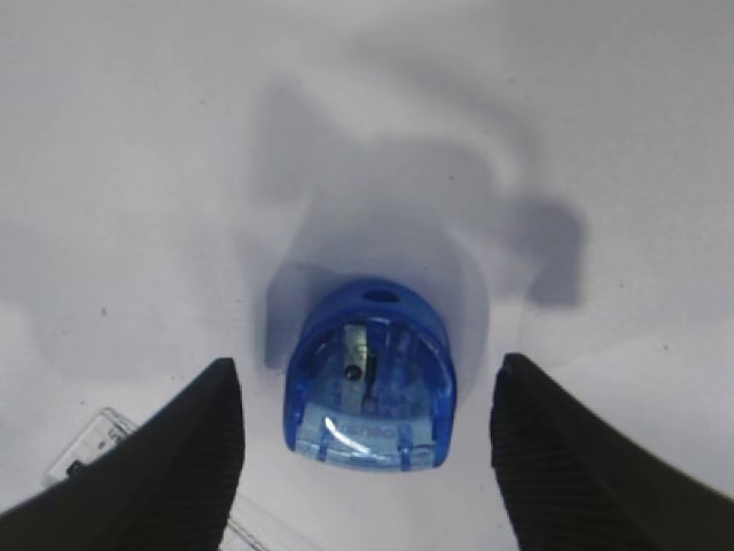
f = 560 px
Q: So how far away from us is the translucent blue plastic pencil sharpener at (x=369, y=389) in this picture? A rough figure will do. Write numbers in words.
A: Five inches
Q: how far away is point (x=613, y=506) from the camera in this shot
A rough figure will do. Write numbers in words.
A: Three inches
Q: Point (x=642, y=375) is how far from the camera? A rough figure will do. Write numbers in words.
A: Five inches
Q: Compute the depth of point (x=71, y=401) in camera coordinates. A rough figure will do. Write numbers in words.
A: Six inches
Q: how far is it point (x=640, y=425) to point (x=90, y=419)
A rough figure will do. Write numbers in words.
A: Five inches
